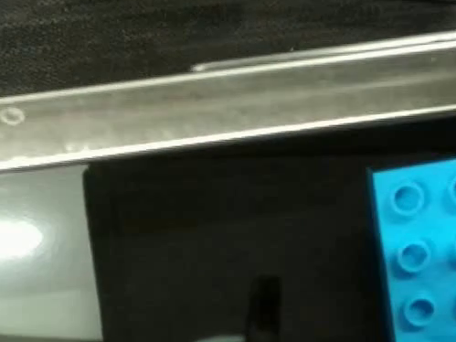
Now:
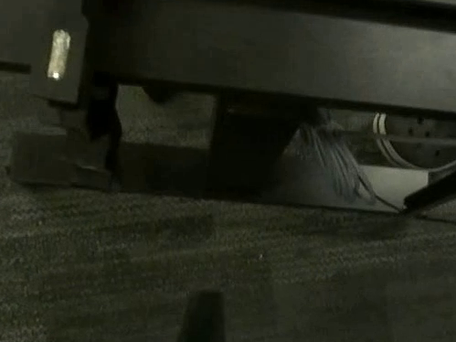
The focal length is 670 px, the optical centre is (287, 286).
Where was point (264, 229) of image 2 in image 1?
[296, 20]
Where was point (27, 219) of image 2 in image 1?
[53, 4]
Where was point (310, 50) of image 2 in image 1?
out of view
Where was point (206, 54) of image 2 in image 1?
out of view
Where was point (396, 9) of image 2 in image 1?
out of view
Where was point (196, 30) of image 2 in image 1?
out of view
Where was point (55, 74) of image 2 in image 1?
out of view
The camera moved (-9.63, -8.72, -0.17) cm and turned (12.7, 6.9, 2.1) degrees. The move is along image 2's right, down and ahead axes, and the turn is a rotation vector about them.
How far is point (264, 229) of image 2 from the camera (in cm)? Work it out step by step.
In image 1: (296, 20)
Lens distortion: small
Without the rotation = (296, 20) rotated by (-12.7, -6.9, -2.1) degrees = (210, 181)
Shift in x = 210 - 264 = -54 px
Pixels from centre = 210 - 287 = -77 px
Depth = (focal length * move right - pixels from centre * move ahead) / shift = (670 * (-9.63) - (-77) * (-0.17)) / (-54) = (-6452.1 - 13.09) / (-54) = -6465.19 / (-54) = 119.7 cm
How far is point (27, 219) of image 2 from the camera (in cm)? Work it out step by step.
In image 1: (53, 4)
Lens distortion: small
Without the rotation = (53, 4) rotated by (-12.7, -6.9, -2.1) degrees = (-31, 167)
Shift in x = -31 - 27 = -58 px
Pixels from centre = -31 - 287 = -318 px
Depth = (focal length * move right - pixels from centre * move ahead) / shift = (670 * (-9.63) - (-318) * (-0.17)) / (-58) = (-6452.1 - 54.06) / (-58) = -6506.16 / (-58) = 112.2 cm
